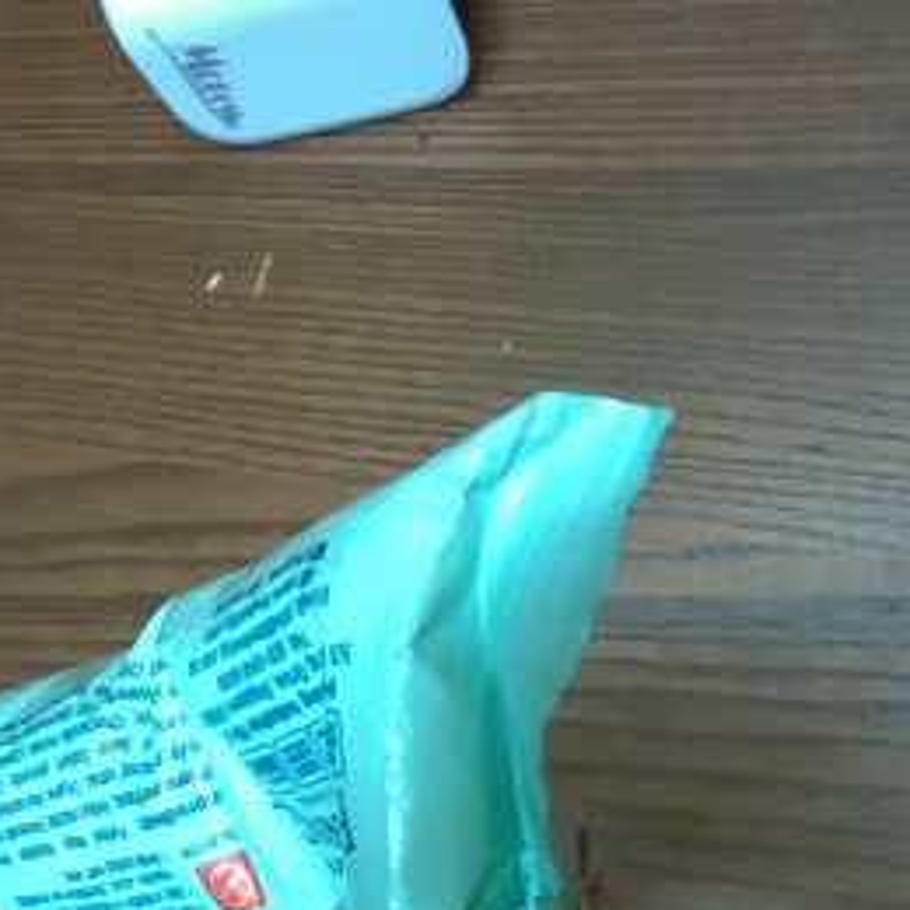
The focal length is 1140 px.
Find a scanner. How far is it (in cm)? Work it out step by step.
Pixel: (288, 61)
Opposite edges: (138, 73), (467, 73)
Size in pixels = 467 - 138 = 329 px
True size: about 8.8 cm
Depth = focal length * true size / size in pixels = 1140 * 8.8 / 329 = 30.5 cm
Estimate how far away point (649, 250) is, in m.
0.297
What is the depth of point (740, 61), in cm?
29.4
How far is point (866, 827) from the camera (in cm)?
26.6
